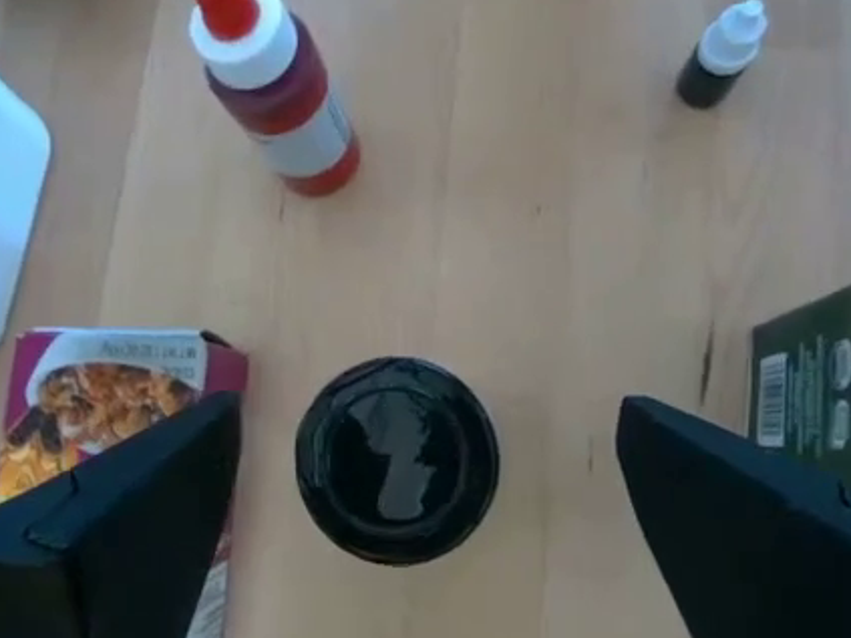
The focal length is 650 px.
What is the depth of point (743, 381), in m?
0.226
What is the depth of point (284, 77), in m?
0.189
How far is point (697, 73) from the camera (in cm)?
23.1
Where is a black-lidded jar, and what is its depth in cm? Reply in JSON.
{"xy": [397, 445], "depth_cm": 13.9}
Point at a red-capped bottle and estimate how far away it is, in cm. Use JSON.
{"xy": [268, 77], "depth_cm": 18.5}
